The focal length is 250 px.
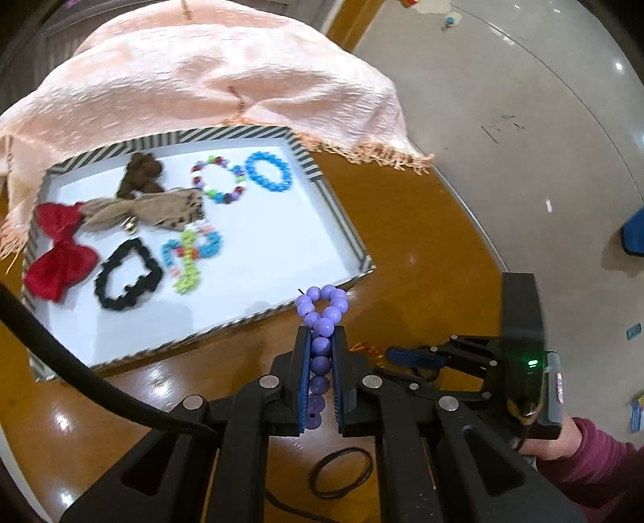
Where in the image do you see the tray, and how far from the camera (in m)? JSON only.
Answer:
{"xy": [342, 225], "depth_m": 0.263}

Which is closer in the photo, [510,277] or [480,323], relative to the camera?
[510,277]

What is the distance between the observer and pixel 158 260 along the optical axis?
18.9 centimetres

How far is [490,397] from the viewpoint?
0.434 ft

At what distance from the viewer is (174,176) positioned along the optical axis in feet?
0.752

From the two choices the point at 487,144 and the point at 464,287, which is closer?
the point at 464,287

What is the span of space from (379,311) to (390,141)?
34.8 centimetres

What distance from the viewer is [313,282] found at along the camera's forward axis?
0.810 feet

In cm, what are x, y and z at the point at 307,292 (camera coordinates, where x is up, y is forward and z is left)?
(-1.3, 14.3, 0.8)

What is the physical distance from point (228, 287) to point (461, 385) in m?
0.306

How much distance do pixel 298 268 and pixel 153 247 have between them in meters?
0.145

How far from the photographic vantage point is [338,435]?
7.36 inches

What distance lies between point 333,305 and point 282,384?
60 mm

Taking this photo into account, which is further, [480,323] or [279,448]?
[480,323]

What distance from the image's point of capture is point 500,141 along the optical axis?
36.1cm

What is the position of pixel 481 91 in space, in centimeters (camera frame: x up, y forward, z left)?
(38.0, 34.0, -33.8)

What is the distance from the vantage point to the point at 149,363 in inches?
5.99

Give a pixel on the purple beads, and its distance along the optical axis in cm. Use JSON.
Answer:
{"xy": [322, 322], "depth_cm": 11.6}

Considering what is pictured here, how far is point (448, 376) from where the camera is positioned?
0.262 metres
